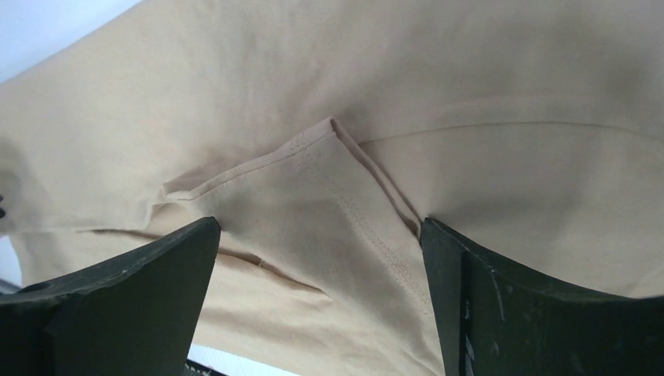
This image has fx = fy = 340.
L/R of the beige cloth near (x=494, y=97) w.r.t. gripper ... right
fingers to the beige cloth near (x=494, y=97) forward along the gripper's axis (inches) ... 0.8
